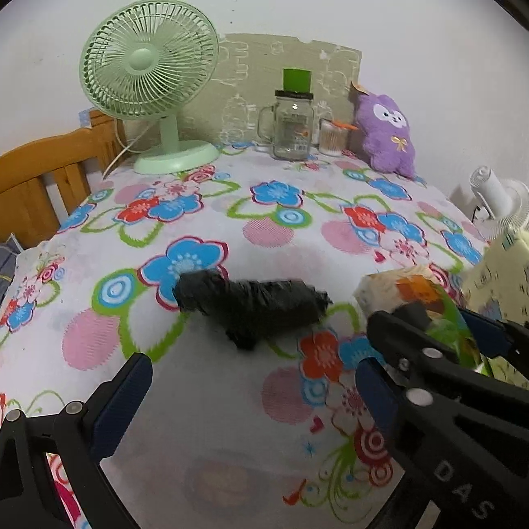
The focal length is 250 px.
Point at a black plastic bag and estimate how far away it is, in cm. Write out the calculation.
Location: (253, 311)
Opposite edges: (177, 303), (319, 320)
Apparent span = sqrt((319 - 177)^2 + (320 - 303)^2) = 143 px
True span ≈ 9.2 cm
Distance from the camera = focal length * true span / apparent span = 250 * 9.2 / 143 = 16.1 cm
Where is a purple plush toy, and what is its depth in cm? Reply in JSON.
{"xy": [388, 145], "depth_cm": 40.5}
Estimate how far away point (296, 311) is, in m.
0.157
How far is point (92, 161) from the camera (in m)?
0.488
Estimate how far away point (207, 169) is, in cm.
39.9
